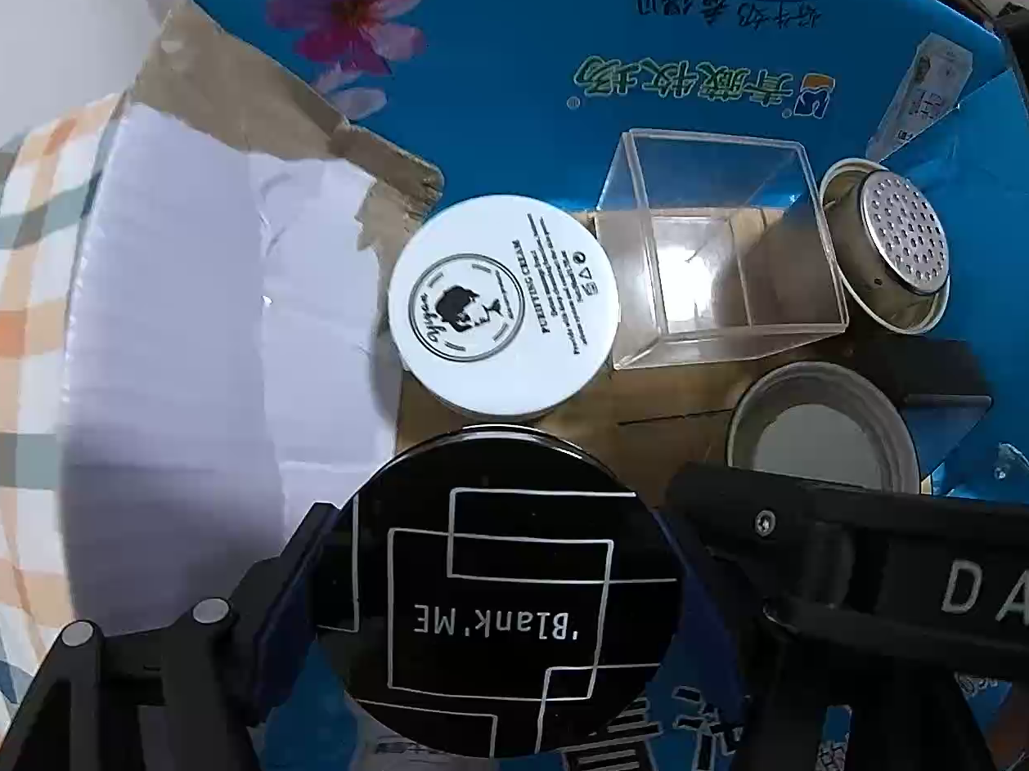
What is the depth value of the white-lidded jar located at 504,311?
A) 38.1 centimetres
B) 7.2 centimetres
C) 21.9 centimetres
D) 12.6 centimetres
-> D)
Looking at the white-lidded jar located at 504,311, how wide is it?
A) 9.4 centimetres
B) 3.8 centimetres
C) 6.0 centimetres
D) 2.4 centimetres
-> C)
